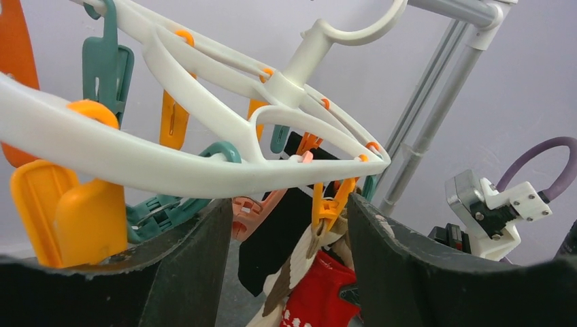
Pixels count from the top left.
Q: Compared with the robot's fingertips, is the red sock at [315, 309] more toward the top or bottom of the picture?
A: The red sock at [315, 309] is nearer the bottom of the picture than the robot's fingertips.
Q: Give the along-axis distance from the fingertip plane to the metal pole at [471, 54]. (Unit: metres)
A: Looks like 0.232 metres.
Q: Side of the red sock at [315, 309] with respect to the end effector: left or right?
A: Right, no doubt.
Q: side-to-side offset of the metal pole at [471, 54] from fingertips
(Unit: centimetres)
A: Best guess: 21.1 centimetres to the right.
